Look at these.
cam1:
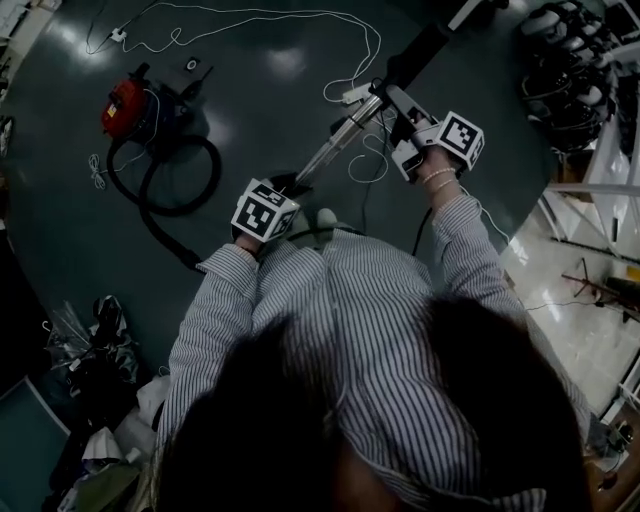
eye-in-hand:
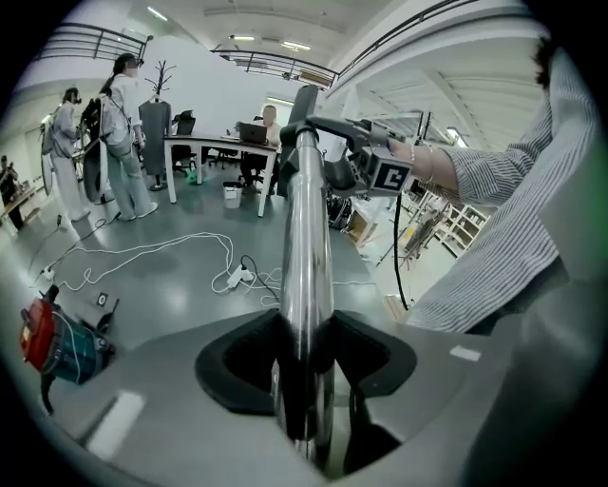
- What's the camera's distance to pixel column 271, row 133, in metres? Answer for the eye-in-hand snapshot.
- 1.61 metres
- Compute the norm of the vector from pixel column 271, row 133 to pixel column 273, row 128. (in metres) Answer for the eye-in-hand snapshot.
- 0.09 metres
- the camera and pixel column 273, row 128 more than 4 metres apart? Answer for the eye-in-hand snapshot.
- No
